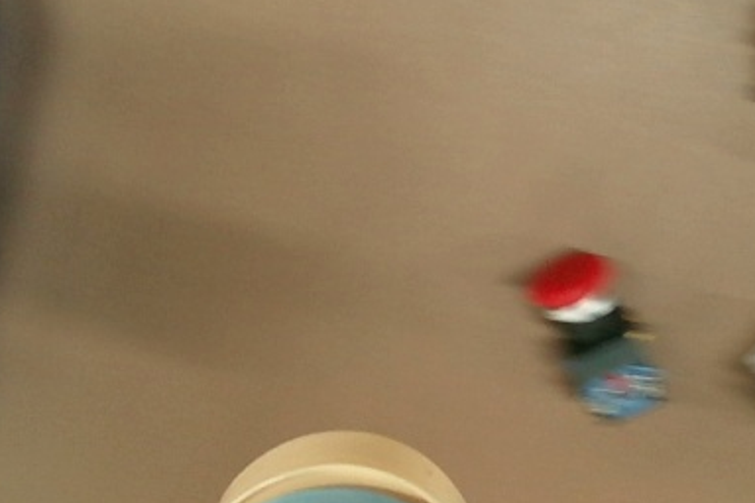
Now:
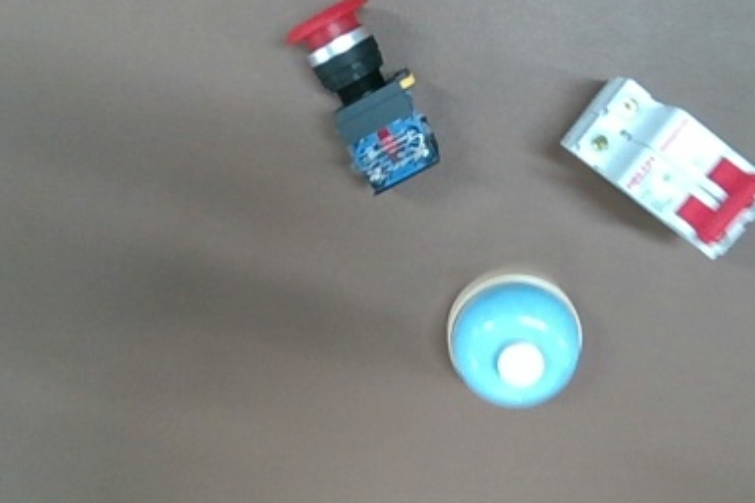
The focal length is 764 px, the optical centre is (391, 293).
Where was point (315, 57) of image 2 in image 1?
[558, 315]
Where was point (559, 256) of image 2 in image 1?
[736, 451]
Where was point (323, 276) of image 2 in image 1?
[525, 467]
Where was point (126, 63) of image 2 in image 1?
[362, 294]
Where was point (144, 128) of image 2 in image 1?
[373, 348]
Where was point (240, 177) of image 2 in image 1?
[459, 388]
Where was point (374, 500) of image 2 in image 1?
out of view
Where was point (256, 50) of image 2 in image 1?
[485, 284]
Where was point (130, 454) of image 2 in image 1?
out of view
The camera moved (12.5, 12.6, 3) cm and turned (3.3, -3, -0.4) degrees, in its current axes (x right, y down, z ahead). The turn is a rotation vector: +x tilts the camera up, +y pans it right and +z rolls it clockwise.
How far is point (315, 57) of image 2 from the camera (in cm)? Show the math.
In image 1: (558, 315)
Lens distortion: small
With the camera's turn undone = (558, 315) rotated by (-3.3, 3, 0.4) degrees = (601, 361)
Disparity in y = 361 - 57 = 304 px
Pixels from centre = 361 - 293 = 68 px
Depth = (focal length * move down - pixels from centre * move ahead) / disparity = (764 * 12.6 - 68 * 3) / 304 = (9626.4 - 204) / 304 = 9422.4 / 304 = 31.0 cm
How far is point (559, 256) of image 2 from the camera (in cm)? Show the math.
In image 1: (736, 451)
Lens distortion: small
With the camera's turn undone = (736, 451) rotated by (-3.3, 3, 0.4) degrees = (789, 505)
Disparity in y = 505 - 256 = 249 px
Pixels from centre = 505 - 293 = 212 px
Depth = (focal length * move down - pixels from centre * move ahead) / disparity = (764 * 12.6 - 212 * 3) / 249 = (9626.4 - 636) / 249 = 8990.4 / 249 = 36.1 cm
